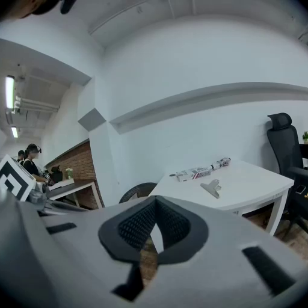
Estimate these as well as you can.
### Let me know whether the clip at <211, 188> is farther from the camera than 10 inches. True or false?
True.

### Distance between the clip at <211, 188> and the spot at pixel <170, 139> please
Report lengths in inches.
24.5 inches.

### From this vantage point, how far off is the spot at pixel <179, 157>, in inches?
36.3 inches.

